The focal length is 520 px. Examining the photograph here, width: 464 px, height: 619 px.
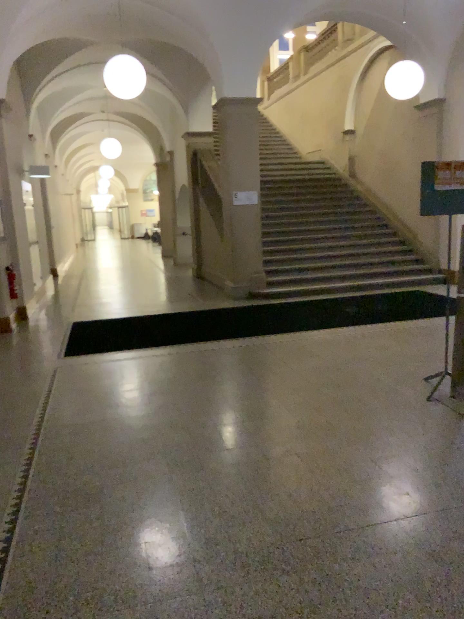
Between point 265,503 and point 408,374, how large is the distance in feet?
7.57

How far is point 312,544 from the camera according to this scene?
236cm

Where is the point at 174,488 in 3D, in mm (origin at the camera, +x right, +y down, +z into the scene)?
(-318, 1035, 2875)

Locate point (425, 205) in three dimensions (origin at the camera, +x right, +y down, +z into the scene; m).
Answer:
(1.46, -0.73, 3.88)

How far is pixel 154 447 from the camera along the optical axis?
11.1 ft

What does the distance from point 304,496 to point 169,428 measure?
1257 mm

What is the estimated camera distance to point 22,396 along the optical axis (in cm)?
443

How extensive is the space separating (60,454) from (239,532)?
4.76 feet

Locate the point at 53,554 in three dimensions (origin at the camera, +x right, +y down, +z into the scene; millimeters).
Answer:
(-815, 1150, 2363)

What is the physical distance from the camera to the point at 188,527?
8.25 feet

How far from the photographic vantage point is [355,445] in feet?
10.8

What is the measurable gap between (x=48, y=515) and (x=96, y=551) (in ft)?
1.50

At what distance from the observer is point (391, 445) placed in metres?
3.26

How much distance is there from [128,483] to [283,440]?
1.05 metres

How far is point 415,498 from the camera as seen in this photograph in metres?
2.67

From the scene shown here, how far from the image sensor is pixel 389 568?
7.18 feet

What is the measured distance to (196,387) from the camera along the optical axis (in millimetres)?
4496
